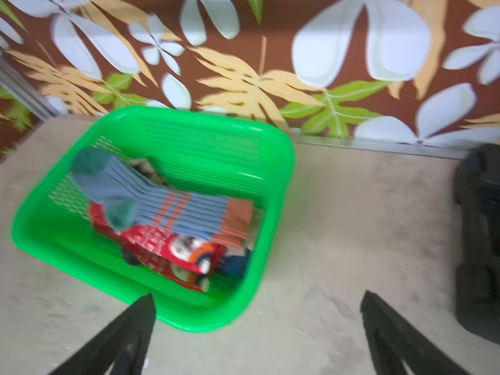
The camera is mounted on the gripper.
| fingers to the green basket at [218, 155] forward along the approach axis (metres) | 0.316 |
| the green basket at [218, 155] side relative to gripper (left/right) | left |
